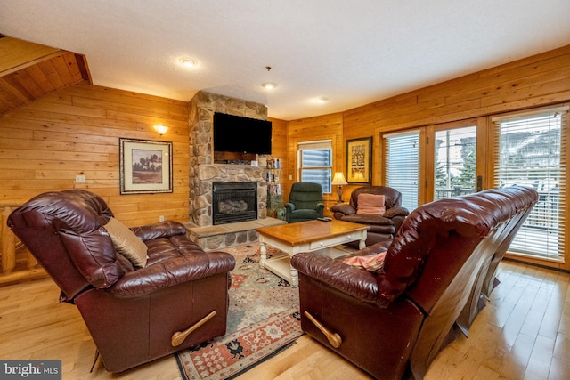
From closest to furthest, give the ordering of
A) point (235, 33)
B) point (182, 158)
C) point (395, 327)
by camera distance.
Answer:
point (395, 327) < point (235, 33) < point (182, 158)

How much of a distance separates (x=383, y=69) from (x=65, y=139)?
470 cm

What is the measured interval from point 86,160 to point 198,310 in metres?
3.55

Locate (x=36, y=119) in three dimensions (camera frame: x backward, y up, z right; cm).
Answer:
(-333, 97, -344)

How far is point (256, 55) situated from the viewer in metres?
2.92

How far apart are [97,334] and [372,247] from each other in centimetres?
200

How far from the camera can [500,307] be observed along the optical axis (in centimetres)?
211

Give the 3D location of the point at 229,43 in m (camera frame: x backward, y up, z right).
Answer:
(-2.63, 1.60, -0.61)

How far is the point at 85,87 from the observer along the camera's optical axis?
144 inches

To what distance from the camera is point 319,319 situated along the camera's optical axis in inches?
62.1

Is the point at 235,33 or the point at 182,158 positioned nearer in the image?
the point at 235,33

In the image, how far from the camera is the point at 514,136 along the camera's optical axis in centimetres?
325

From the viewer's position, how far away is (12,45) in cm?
245

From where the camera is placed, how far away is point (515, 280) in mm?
2672

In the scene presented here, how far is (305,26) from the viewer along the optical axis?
7.73ft

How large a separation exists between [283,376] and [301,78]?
141 inches

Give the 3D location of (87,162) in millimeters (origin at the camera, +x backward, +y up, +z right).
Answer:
(-3721, 427, -3048)

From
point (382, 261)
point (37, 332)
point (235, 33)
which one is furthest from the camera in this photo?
point (235, 33)

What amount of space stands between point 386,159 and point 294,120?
2555mm

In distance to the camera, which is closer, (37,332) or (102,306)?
(102,306)

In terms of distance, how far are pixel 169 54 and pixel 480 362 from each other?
3950mm

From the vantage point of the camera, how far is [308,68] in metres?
3.27

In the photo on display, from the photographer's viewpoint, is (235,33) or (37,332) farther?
(235,33)
